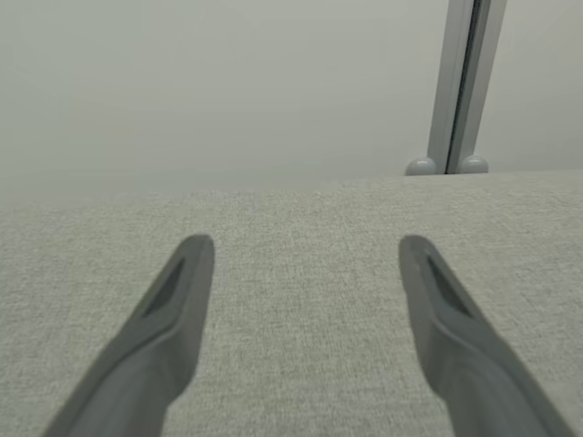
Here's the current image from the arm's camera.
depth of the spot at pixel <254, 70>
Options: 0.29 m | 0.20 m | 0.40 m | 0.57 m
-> 0.57 m
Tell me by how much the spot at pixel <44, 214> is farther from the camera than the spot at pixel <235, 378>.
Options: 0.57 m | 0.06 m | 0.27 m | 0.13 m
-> 0.13 m
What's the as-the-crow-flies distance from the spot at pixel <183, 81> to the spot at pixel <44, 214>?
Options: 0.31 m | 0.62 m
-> 0.31 m
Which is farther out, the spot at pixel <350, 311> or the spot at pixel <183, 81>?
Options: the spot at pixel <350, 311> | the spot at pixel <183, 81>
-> the spot at pixel <183, 81>
